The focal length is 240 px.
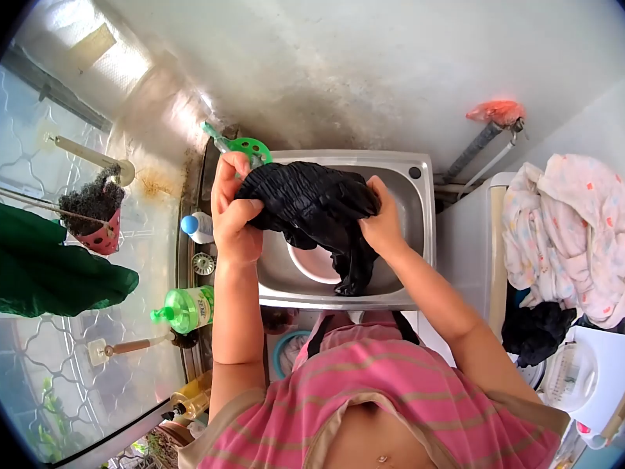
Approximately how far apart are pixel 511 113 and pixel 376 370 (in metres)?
0.76

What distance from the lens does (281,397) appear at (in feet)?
0.86

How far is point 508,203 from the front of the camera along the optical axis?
425 mm

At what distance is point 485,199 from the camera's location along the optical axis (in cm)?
51.7

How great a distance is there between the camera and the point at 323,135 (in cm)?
87.1

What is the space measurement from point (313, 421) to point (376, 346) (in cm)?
14.5

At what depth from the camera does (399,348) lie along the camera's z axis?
30.3 centimetres

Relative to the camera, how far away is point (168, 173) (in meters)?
0.59

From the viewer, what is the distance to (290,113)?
2.372 ft

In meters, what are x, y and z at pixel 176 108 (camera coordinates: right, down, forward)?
(-0.373, -0.335, 0.511)

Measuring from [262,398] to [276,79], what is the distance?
0.70 m

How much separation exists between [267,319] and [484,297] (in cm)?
106.0

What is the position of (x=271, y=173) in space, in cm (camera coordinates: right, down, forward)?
(-3.9, -5.9, 22.5)

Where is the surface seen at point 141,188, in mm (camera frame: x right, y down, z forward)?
(-443, -115, 497)

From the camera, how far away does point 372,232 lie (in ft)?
1.08

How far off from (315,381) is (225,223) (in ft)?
0.75

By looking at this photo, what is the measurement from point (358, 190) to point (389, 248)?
12.3 cm

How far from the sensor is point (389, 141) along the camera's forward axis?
0.88 m
